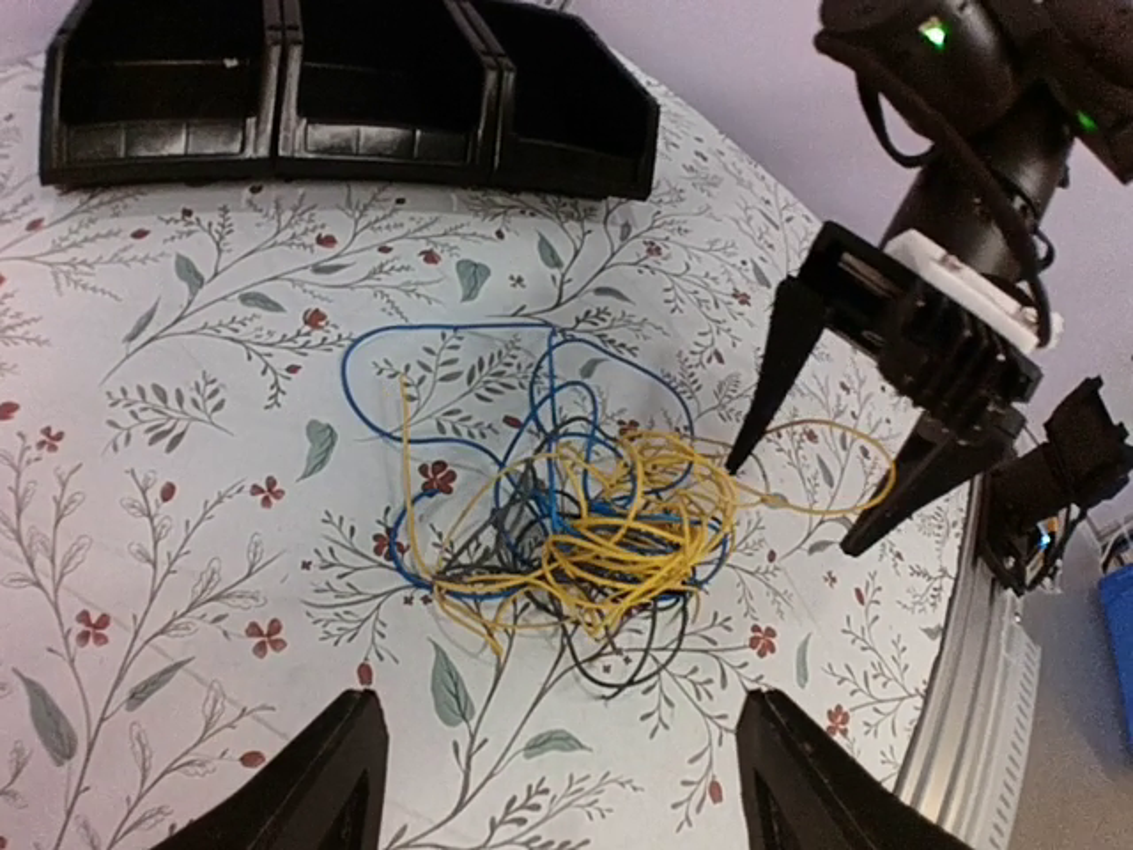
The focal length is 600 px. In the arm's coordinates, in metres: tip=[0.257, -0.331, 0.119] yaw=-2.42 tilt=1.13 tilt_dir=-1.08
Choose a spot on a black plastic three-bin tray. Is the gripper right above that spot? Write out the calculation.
Black plastic three-bin tray: pixel (462, 92)
Going straight down, the gripper lands at: (416, 755)
Gap right in the picture: about -0.036 m (measured in the arm's xy plane; from this camera angle, the point appears right of the landing spot)
Gap up in the picture: about 0.326 m
Picture right, in the arm's axes = (cos(yaw), sin(yaw)) = (cos(-2.42), sin(-2.42)) = (-0.751, -0.661)
Picture up, in the arm's axes = (-sin(yaw), cos(yaw)) = (0.661, -0.751)
Move = gap right * picture right + gap up * picture up = -0.036 * (-0.751, -0.661) + 0.326 * (0.661, -0.751) = (0.243, -0.221) m
Target = tip + move = (0.257, -0.331) + (0.243, -0.221) = (0.500, -0.552) m
Length of the move = sqrt(0.243^2 + (-0.221)^2) = 0.328 m
Lined up (within 0.02 m)? 0.328 >= 0.02, so no
